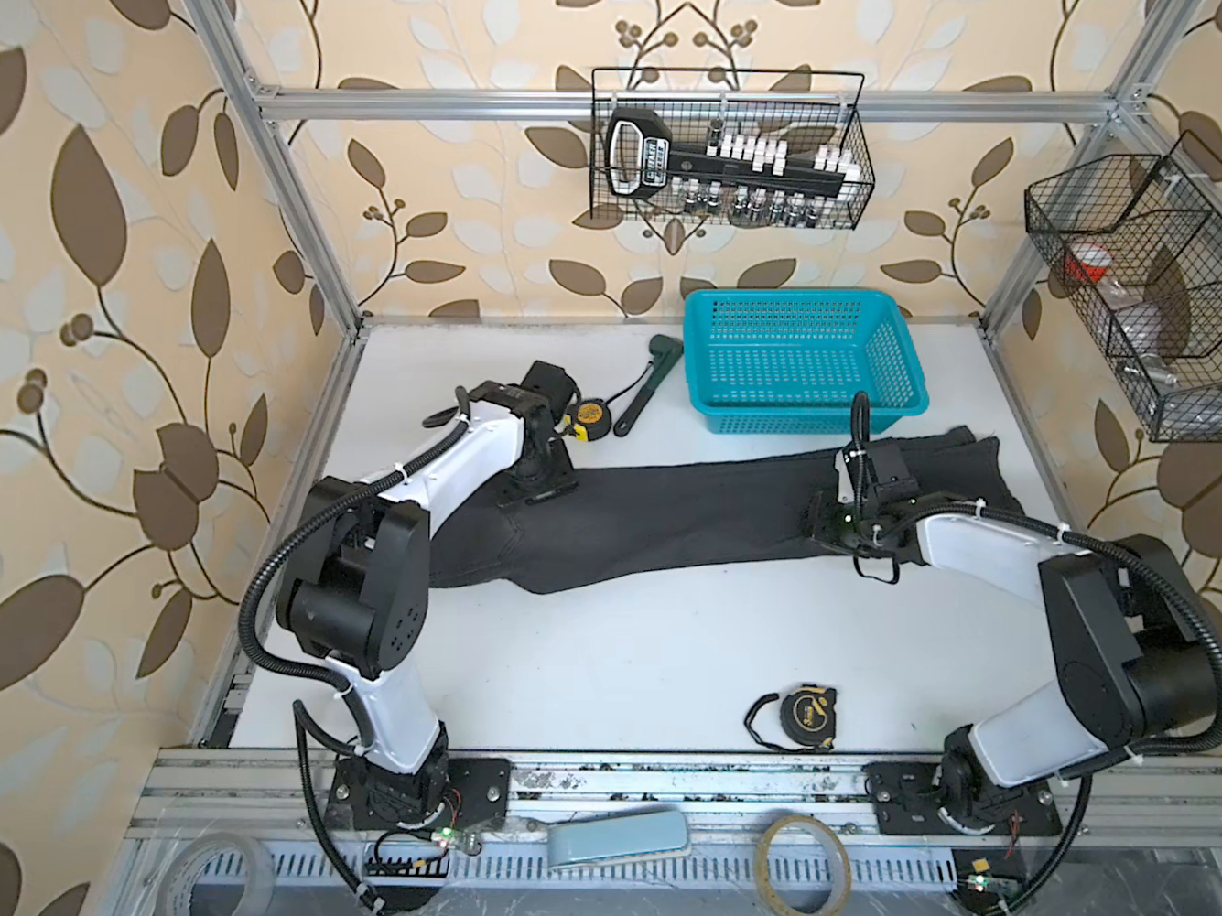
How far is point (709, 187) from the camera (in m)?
0.886
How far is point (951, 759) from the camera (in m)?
0.672
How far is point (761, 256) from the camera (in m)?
1.158
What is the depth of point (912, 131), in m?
0.984
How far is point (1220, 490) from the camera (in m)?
0.803
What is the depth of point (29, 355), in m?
0.616
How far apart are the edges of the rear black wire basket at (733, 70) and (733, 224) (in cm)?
21.4
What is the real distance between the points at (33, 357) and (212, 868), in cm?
55.7
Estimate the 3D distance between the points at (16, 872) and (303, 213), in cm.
85.0
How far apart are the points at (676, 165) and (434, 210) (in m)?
0.444
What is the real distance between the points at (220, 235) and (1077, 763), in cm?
109.0
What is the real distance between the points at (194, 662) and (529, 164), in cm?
80.7
